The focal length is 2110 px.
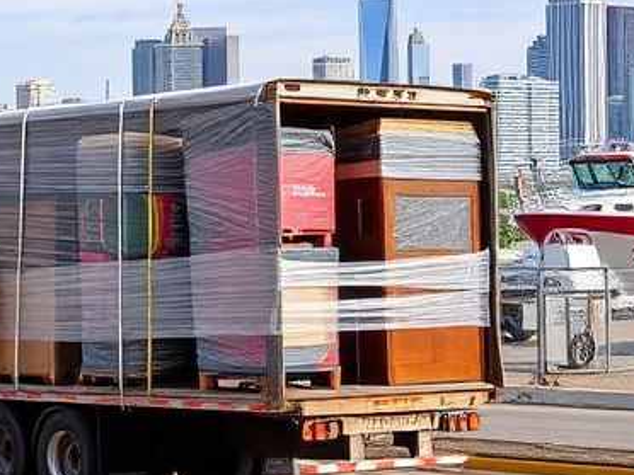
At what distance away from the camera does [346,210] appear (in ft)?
56.7

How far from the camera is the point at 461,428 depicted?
57.8ft

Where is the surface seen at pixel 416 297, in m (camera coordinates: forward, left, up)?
(17.32, -0.82, -0.49)

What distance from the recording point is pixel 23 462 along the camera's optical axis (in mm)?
18182

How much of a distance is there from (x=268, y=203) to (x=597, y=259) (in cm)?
3851

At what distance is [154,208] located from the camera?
55.9 ft

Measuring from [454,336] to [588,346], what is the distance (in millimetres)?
17513

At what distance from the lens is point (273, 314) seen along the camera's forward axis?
1606cm

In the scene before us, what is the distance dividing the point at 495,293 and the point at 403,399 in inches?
65.0

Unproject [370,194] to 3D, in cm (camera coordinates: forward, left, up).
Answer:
(1713, -43, 35)

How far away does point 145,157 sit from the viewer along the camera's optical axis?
17099mm

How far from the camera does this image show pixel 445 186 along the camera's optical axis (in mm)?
17587

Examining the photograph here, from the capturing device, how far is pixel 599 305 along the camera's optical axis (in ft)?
140

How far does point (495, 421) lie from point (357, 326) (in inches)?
453

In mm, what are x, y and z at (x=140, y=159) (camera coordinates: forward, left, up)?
(17127, 1437, 640)

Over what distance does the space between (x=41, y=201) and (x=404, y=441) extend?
3728mm

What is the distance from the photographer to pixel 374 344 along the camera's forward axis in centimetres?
1719

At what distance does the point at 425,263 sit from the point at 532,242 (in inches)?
1579
